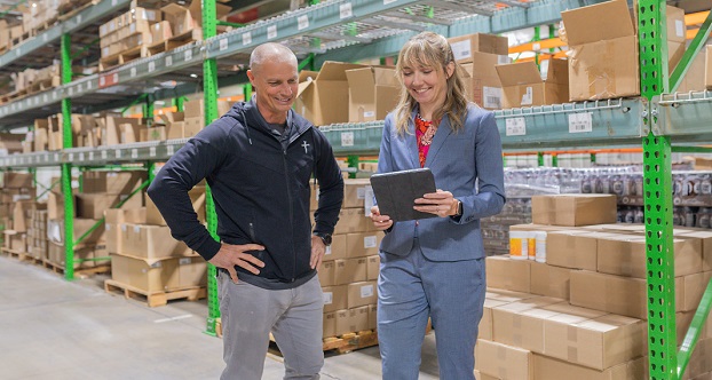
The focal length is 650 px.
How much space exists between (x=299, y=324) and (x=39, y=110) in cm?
884

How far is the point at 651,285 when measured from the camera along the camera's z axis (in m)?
2.47

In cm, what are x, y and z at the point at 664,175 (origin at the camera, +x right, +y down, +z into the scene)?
(115, -5, 242)

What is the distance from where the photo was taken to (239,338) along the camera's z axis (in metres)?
2.31

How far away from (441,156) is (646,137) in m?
0.86

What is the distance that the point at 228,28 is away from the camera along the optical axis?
224 inches

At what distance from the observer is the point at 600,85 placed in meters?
2.55

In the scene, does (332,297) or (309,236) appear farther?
(332,297)

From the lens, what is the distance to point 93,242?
8242 mm

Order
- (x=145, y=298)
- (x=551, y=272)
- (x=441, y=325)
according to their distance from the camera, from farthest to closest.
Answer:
(x=145, y=298) → (x=551, y=272) → (x=441, y=325)

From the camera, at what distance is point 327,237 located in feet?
8.91

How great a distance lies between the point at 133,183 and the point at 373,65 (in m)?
4.97

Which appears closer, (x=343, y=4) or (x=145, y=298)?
(x=343, y=4)

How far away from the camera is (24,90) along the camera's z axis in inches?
368

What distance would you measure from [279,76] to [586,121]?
4.08 ft

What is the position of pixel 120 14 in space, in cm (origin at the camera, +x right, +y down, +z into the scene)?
(-270, -201, 745)

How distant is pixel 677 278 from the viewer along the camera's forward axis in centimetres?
267

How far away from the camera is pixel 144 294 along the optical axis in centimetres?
647

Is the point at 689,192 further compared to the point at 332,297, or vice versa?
the point at 332,297

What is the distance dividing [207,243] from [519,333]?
4.63ft

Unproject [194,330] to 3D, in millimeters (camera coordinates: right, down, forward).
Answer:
(-1334, 1155, 5355)

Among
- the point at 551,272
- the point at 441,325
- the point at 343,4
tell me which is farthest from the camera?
the point at 343,4

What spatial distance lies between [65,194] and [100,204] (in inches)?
16.8
